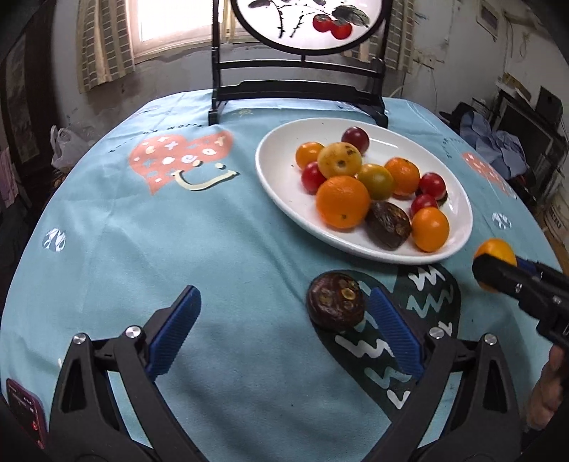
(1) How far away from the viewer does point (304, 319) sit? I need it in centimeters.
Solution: Its depth is about 14.0 cm.
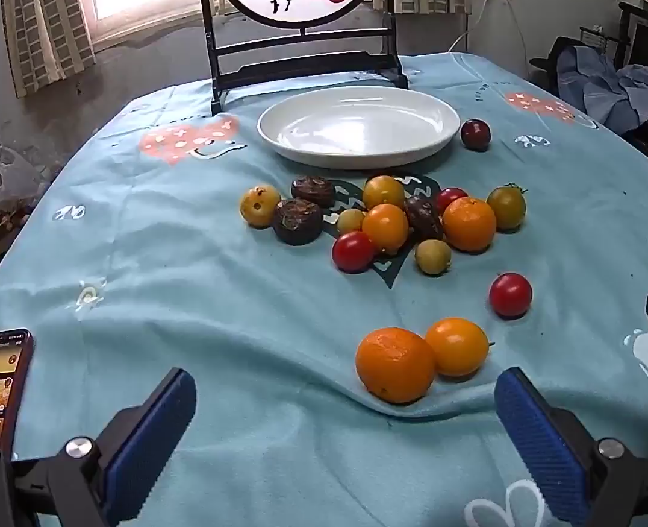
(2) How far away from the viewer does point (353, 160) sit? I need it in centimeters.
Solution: Its depth is about 35.8 cm.
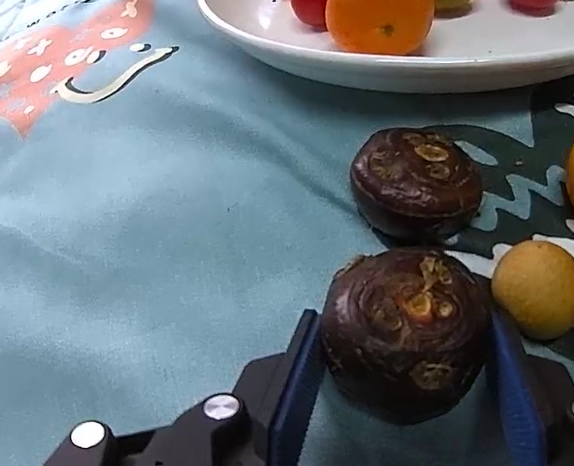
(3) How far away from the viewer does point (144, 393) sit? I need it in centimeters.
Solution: Its depth is about 13.0 cm.
